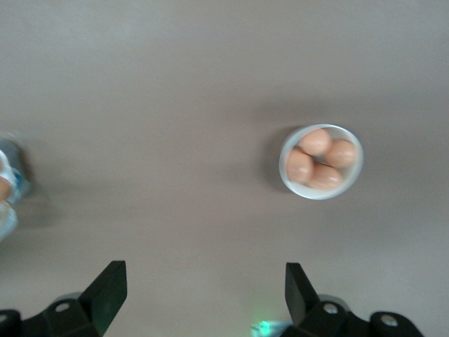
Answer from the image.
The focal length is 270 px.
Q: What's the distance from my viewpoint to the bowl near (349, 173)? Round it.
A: About 42 centimetres from the camera.
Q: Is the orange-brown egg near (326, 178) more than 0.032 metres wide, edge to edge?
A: yes
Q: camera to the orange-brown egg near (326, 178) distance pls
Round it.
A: Estimated at 41 centimetres.
